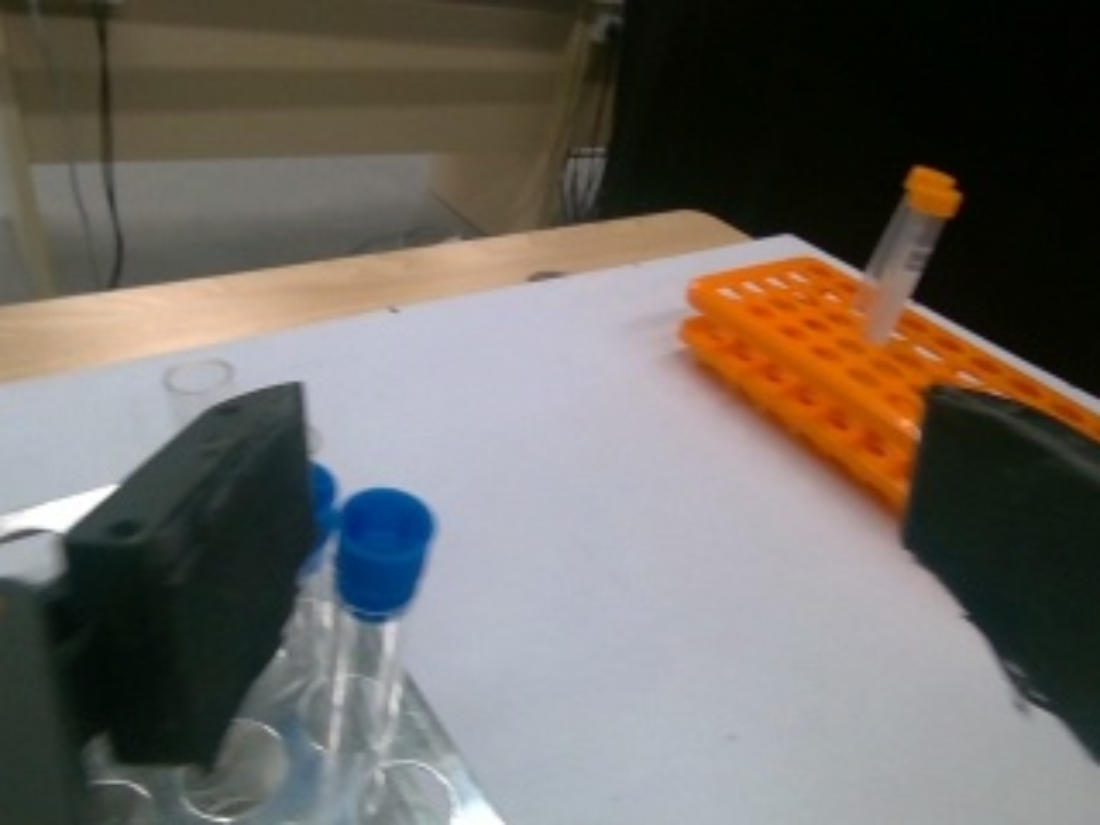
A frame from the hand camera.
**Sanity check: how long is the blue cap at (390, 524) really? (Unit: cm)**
2.2 cm

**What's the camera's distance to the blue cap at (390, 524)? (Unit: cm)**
12.7 cm

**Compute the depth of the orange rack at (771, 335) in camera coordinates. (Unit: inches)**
15.3 in

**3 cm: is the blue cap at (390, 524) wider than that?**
no

